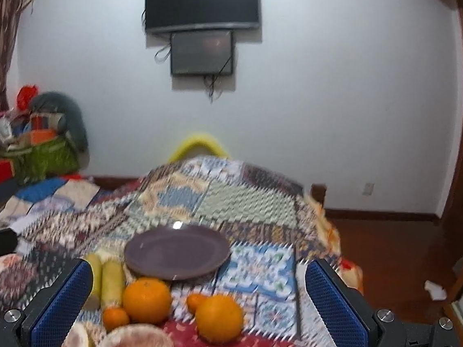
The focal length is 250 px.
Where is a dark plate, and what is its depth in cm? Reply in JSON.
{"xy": [181, 252], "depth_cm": 46.2}
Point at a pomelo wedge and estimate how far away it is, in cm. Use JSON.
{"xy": [129, 343], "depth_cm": 24.2}
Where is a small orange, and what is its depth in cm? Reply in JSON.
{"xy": [145, 298], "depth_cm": 29.7}
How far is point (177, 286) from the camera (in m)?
0.374
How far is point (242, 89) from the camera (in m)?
1.483
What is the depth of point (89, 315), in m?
0.305
